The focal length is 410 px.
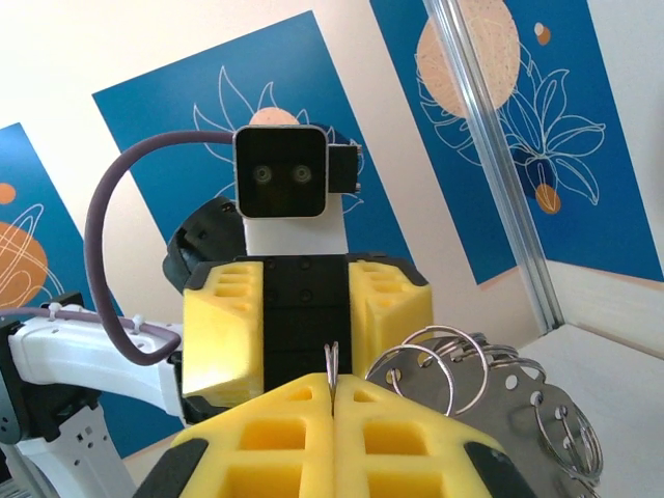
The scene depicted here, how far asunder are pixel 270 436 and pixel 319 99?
2.450 ft

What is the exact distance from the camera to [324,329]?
7.05 inches

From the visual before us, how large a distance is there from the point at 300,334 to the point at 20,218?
728 millimetres

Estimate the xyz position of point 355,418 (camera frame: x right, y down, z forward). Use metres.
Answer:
(0.004, 0.029, 0.070)

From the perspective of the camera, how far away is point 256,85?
73.0cm

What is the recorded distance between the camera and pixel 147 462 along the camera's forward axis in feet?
2.507

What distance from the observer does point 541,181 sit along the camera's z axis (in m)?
0.741

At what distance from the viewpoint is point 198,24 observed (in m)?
0.702

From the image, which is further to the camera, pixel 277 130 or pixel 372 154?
pixel 372 154

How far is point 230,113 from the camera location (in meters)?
0.727

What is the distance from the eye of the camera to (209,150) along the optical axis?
2.384 feet

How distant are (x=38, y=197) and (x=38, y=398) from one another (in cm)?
45.4

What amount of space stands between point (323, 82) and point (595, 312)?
2.167ft

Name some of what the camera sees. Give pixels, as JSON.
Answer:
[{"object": "plate", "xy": [488, 379]}]

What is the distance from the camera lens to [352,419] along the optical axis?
7.0 cm

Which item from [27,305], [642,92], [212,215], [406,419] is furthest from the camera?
[27,305]

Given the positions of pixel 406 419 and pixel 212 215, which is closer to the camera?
pixel 406 419

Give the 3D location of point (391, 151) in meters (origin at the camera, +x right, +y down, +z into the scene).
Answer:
(0.119, -0.187, 0.785)
